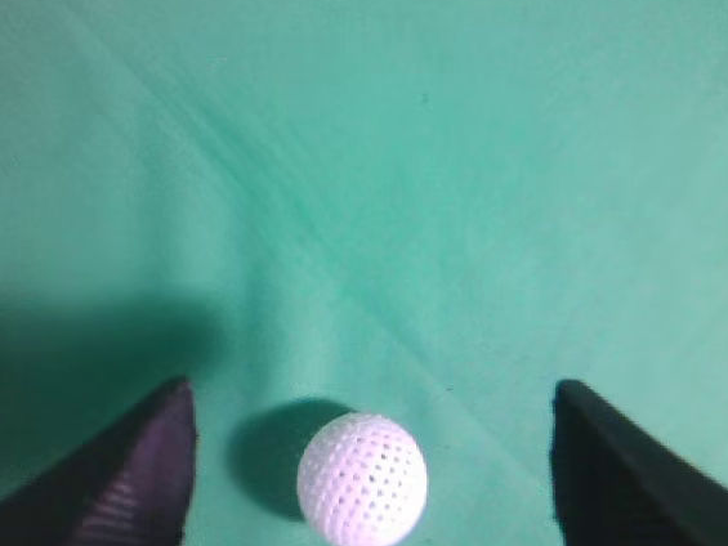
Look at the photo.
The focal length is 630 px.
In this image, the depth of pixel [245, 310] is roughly 24.1 centimetres.
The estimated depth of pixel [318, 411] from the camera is 23.9 centimetres.
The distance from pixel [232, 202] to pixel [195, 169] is 2.0 centimetres.
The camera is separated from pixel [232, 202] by 24.2 centimetres.
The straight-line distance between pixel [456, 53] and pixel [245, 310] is 12.9 centimetres.
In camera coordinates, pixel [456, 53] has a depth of 24.3 centimetres.
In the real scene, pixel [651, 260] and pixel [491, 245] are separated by 6.0 centimetres, point to point.
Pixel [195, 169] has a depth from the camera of 24.3 centimetres.
